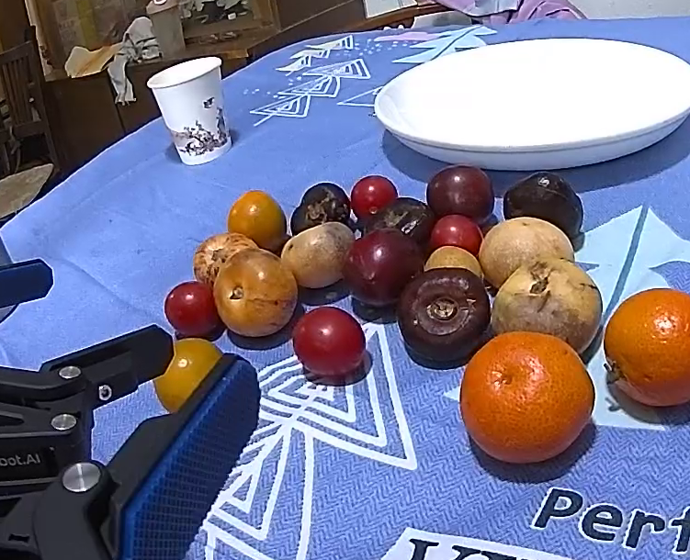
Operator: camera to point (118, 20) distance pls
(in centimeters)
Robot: Roughly 183.7cm.
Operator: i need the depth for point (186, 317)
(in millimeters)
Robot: The camera is 290mm from point (186, 317).
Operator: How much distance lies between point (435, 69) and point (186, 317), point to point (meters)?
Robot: Straight line: 0.336m.
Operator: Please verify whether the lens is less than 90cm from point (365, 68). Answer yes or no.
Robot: Yes.
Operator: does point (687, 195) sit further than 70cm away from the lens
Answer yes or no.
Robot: No.
